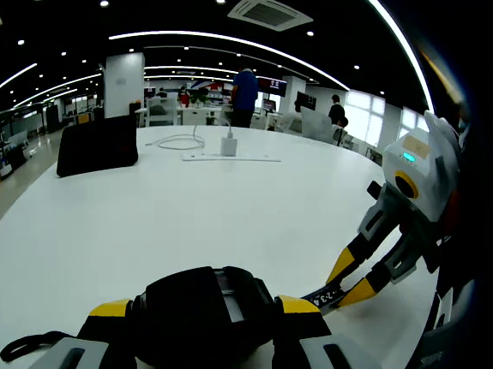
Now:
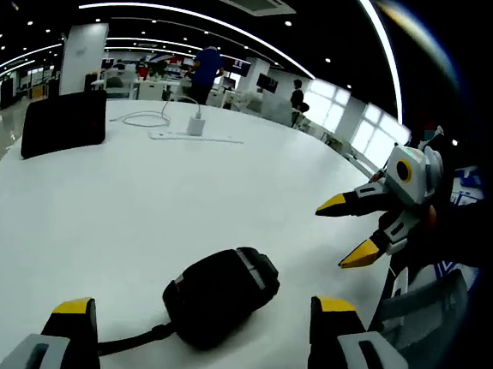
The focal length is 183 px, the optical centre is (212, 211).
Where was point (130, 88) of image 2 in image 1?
[173, 115]
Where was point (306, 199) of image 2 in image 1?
[347, 216]
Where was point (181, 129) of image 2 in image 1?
[215, 151]
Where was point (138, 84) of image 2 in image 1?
[181, 111]
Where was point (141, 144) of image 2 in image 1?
[172, 165]
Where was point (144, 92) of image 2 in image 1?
[188, 119]
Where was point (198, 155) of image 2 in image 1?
[229, 175]
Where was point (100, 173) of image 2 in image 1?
[127, 193]
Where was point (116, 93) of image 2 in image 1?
[160, 121]
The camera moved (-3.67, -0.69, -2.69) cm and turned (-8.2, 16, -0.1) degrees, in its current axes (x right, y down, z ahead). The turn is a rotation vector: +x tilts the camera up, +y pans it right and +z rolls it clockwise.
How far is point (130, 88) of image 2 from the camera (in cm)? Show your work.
Same point in image 1: (173, 115)
Lens distortion: too large to triangulate
Depth by eye ~ 210.8 cm
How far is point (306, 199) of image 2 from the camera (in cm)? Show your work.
Same point in image 1: (347, 216)
Lens distortion: too large to triangulate
Depth by eye ~ 36.4 cm
